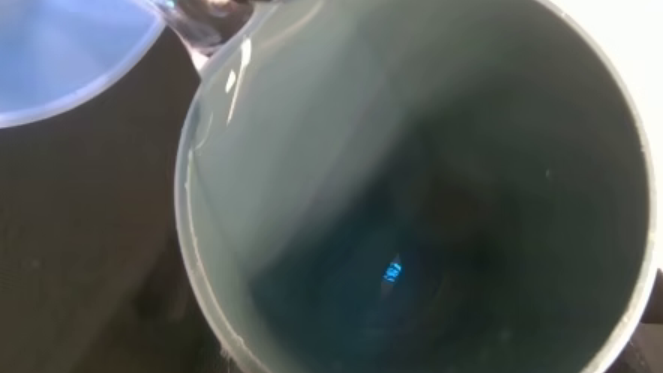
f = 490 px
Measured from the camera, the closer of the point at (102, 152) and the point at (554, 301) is the point at (554, 301).
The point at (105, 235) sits 24 cm from the camera.
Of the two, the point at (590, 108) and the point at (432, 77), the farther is the point at (432, 77).
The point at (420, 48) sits 9 cm from the camera.
